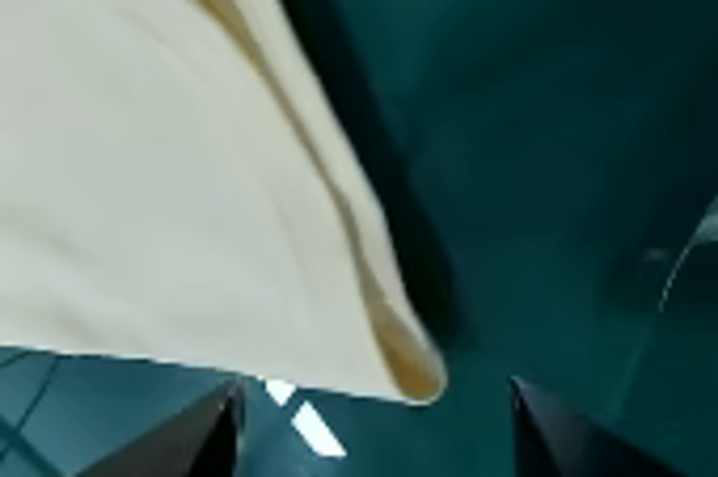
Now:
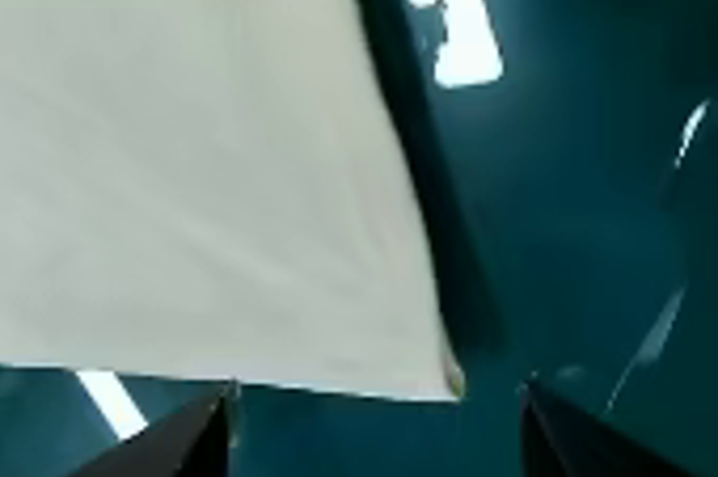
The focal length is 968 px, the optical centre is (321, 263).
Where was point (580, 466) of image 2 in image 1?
on the gripper
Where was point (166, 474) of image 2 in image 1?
on the gripper
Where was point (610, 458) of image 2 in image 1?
on the gripper
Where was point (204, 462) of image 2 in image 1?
on the gripper
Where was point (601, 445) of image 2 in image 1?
on the gripper
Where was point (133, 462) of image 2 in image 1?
on the gripper
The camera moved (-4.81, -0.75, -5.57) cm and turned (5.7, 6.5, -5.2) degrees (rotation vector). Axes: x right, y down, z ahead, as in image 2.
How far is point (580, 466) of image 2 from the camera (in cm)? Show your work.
Same point in image 1: it moves with the camera, so can't triangulate
Estimated depth ≈ 12.9 cm
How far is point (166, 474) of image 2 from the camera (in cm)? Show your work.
Same point in image 1: it moves with the camera, so can't triangulate
Estimated depth ≈ 12.9 cm
